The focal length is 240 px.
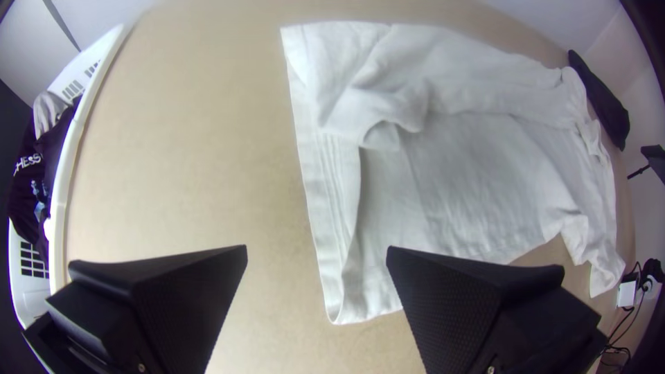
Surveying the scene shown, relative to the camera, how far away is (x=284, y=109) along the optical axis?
0.617ft

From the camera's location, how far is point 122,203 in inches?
6.45

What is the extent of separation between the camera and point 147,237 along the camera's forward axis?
0.515 feet

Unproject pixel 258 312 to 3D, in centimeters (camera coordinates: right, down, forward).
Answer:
(-3.9, 8.3, 14.5)

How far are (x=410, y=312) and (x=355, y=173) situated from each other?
10.9cm

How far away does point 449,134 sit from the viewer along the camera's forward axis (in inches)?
7.27

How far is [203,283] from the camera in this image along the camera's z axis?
0.07m

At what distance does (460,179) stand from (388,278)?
102 millimetres

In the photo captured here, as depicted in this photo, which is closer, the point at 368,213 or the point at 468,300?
the point at 468,300

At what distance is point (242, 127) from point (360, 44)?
14.7 centimetres

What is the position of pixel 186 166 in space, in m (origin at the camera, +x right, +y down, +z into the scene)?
(-0.105, -0.020, 0.174)

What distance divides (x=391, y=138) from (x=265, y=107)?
0.11 meters

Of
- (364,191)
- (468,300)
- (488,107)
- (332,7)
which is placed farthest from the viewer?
(332,7)

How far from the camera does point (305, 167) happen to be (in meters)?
0.17

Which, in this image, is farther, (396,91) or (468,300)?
(396,91)

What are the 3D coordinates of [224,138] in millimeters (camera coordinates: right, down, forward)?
(-73, -43, 180)

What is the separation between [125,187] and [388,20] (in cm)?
34.4

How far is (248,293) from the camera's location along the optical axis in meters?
0.15

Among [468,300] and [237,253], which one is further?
[237,253]

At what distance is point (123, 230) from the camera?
0.517ft

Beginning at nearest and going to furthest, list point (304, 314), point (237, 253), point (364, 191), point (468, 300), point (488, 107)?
1. point (468, 300)
2. point (237, 253)
3. point (304, 314)
4. point (364, 191)
5. point (488, 107)

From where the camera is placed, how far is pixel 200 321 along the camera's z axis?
0.214 ft

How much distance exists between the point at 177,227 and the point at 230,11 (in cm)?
27.8
